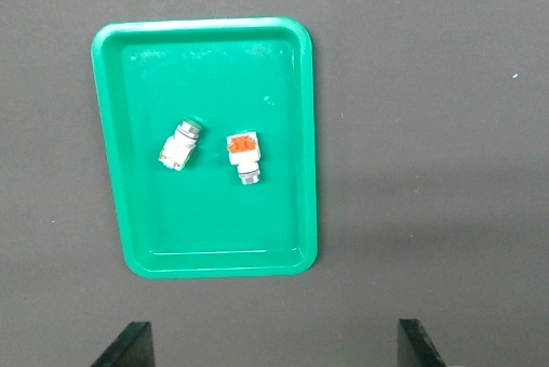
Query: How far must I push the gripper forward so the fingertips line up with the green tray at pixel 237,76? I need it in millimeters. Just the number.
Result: 383
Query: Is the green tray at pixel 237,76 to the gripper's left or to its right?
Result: left
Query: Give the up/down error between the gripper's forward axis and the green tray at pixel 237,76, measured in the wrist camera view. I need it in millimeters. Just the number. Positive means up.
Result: +173
